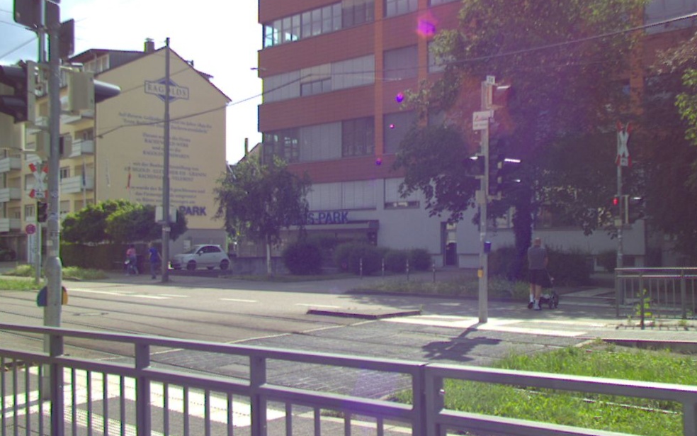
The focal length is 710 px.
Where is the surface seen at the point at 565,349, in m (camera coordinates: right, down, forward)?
(3.02, 1.78, 9.82)

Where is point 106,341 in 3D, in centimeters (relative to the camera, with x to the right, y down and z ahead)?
(-386, 192, 1125)

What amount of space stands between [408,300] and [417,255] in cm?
1767

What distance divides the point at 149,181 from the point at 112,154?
3886 mm

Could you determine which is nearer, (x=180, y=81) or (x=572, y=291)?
(x=572, y=291)

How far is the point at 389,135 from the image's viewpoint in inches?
1878

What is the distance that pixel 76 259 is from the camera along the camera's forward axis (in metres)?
44.1

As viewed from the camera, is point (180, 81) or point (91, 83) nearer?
point (91, 83)

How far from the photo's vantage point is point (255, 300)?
21151 millimetres

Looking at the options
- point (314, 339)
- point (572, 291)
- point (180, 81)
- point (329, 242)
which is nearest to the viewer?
point (314, 339)

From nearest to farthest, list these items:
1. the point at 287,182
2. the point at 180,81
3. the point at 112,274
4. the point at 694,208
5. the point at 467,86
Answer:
the point at 694,208, the point at 467,86, the point at 287,182, the point at 112,274, the point at 180,81

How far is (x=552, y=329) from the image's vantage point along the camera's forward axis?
12.7 metres

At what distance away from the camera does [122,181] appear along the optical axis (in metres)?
57.2

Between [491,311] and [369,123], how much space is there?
107ft

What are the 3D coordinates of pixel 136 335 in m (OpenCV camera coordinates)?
(-3.62, 1.95, 12.02)

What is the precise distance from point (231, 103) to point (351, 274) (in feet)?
107

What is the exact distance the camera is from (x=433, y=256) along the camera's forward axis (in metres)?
45.0

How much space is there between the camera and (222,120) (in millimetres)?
64372

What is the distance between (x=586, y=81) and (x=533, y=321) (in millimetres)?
14977

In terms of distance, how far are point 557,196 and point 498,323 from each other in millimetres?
12436

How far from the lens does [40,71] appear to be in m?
6.81

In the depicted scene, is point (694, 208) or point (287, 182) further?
point (287, 182)

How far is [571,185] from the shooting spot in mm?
25729
